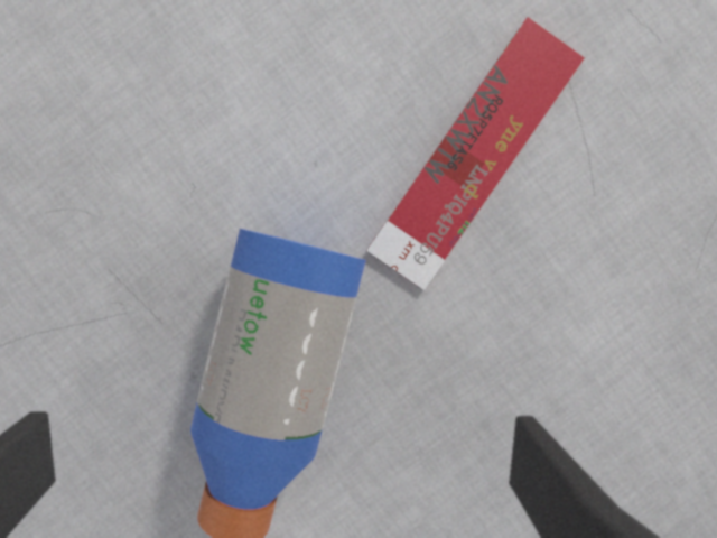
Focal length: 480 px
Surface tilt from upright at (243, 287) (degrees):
52
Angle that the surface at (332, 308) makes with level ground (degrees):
41
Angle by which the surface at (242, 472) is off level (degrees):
29
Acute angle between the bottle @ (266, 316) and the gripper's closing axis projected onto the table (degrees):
77
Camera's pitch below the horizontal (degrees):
85
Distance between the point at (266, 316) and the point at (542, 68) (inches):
6
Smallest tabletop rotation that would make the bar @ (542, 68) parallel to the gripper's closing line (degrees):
56
